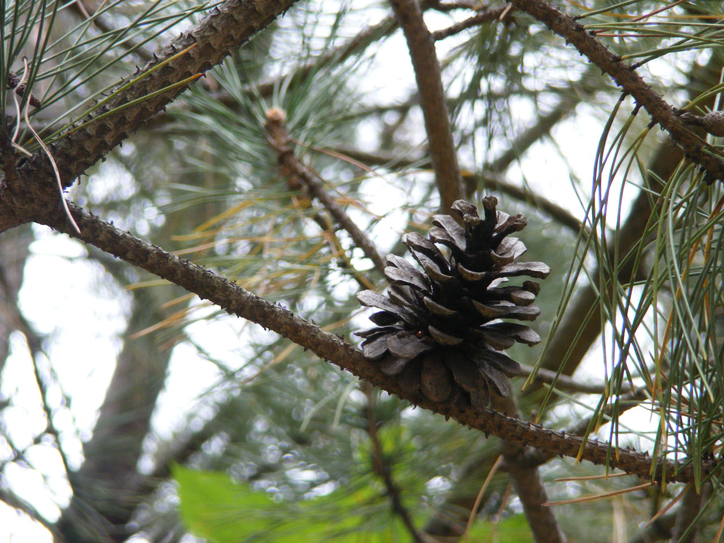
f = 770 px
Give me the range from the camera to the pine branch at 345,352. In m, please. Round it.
about 0.22 m

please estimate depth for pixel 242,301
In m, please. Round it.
about 0.21 m

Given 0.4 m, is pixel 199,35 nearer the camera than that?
yes

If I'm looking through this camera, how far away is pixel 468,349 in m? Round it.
about 0.24 m

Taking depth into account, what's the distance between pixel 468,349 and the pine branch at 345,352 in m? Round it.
about 0.04 m

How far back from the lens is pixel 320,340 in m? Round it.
about 0.22 m

